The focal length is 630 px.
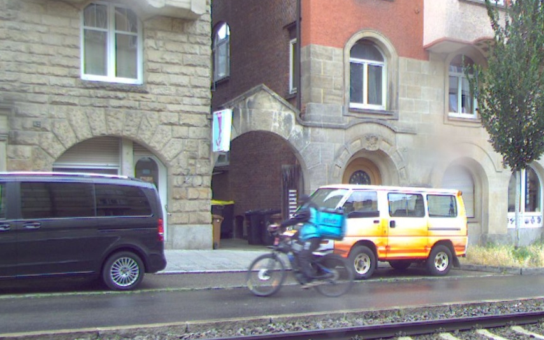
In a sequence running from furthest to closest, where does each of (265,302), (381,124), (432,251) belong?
(381,124) > (432,251) > (265,302)

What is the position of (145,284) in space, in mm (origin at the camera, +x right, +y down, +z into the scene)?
(-2204, 1946, 11135)

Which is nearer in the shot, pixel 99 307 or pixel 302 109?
pixel 99 307

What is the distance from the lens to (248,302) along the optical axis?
410 inches

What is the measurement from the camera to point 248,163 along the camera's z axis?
21536 millimetres

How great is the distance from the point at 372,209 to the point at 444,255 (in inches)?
92.9

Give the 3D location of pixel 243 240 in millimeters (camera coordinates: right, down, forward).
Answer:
(-847, 2073, 18995)

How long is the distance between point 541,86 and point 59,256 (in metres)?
12.0

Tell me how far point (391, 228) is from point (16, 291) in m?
7.43

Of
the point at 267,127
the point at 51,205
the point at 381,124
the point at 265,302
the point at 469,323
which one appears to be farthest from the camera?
the point at 381,124

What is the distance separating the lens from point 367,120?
742 inches

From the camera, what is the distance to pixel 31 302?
32.3 feet

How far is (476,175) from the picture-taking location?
21169 millimetres

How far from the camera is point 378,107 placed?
19.0 m

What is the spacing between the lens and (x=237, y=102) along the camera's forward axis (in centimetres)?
1698

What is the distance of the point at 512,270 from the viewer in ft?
48.4

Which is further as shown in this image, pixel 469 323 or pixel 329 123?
pixel 329 123

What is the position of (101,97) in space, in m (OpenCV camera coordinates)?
(-4.02, -1.63, 15.49)

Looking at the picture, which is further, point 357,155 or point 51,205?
point 357,155

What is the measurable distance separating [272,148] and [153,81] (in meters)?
5.03

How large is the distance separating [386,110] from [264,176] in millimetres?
4425

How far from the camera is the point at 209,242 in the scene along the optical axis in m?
17.2

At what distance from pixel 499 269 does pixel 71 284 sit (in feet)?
32.5
